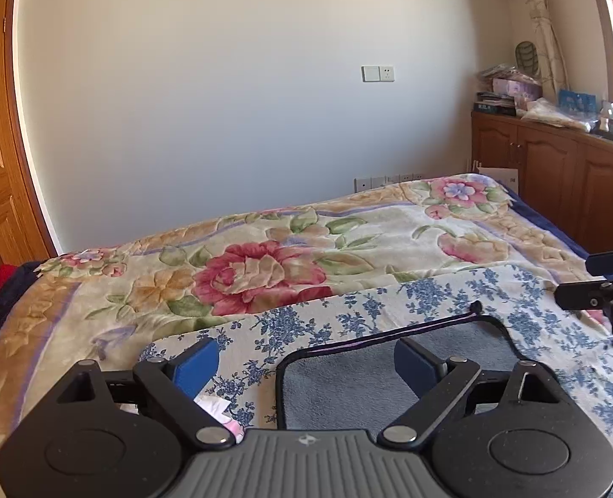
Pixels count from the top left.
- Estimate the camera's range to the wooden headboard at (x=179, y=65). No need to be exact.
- not in this picture
- Depth reading at the flowered blanket at (x=262, y=263)? No need to be exact.
- 26 inches
- The spot at (x=462, y=156) is how far from the camera? No need to be exact.
- 67 inches
- Give the pixel coordinates of the wooden cabinet.
- (x=560, y=177)
- The spot at (x=271, y=16) is less than 110 inches from camera, true? (Y/N)
- Y
- Point to the blue-and-white floral cloth.
- (x=348, y=310)
